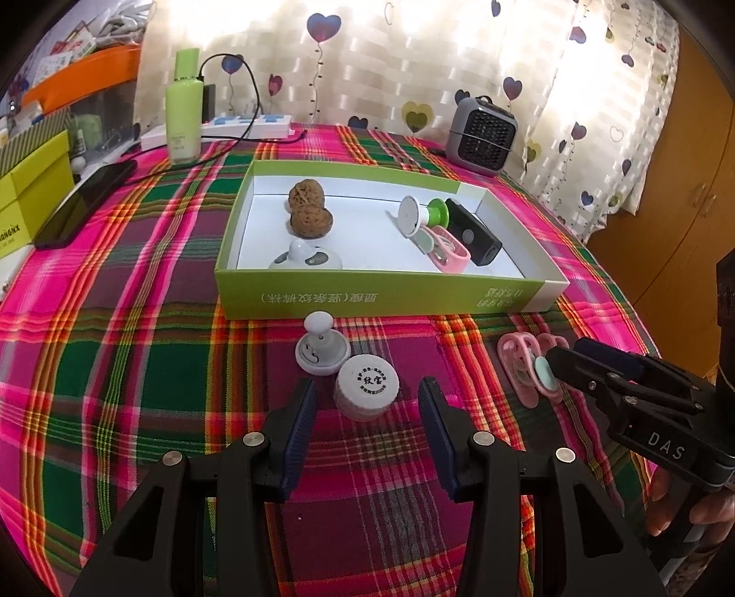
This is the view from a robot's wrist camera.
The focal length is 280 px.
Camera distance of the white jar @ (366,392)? About 4.4 in.
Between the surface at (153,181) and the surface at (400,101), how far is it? I get 19.5 in.
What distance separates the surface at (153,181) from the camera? Its depth is about 8.7 in.
